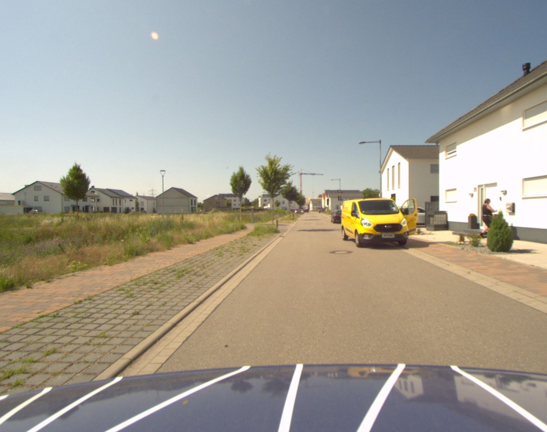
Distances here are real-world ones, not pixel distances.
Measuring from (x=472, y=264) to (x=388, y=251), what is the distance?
3417 mm

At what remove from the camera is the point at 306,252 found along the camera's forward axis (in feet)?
38.3

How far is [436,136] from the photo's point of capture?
17348 millimetres

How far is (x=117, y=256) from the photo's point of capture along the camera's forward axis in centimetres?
936

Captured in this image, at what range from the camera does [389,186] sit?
97.4 feet

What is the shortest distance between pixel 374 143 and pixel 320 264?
15206 millimetres

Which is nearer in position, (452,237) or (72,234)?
(452,237)

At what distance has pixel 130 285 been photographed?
6893 mm

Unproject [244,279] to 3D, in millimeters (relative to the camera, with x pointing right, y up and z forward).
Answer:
(-671, -1583, 7663)

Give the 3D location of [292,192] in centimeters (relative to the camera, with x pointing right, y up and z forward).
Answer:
(307, 344, 4391)

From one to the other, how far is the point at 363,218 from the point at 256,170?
13157 millimetres

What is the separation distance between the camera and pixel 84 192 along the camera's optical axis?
29779 mm

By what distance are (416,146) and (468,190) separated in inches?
561

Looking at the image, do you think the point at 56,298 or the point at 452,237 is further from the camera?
the point at 452,237

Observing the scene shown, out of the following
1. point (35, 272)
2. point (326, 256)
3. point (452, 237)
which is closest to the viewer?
point (35, 272)

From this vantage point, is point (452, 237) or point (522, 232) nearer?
point (522, 232)

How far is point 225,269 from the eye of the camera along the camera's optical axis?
8.80 metres

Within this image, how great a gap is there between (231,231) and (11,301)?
14332 mm

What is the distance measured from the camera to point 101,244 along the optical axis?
1235cm

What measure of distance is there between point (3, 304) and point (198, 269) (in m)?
4.01

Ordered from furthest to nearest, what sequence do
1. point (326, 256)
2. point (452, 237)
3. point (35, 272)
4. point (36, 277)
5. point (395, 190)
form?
1. point (395, 190)
2. point (452, 237)
3. point (326, 256)
4. point (35, 272)
5. point (36, 277)

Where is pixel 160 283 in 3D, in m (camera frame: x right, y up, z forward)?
(-2.51, -1.53, 7.14)

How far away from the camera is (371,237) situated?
35.7ft
